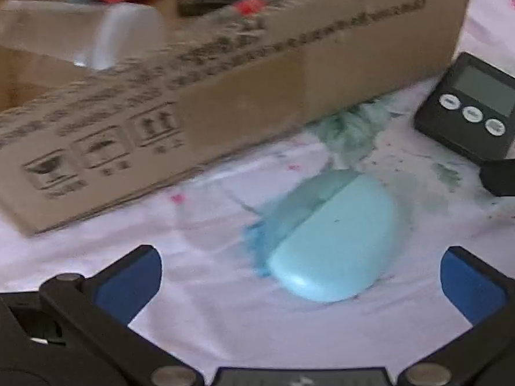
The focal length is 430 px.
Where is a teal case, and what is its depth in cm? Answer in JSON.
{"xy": [335, 237], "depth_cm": 16.3}
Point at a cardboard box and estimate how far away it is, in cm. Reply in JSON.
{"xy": [213, 94], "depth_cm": 16.7}
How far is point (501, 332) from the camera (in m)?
0.069
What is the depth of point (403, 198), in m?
0.196
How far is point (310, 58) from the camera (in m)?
0.177
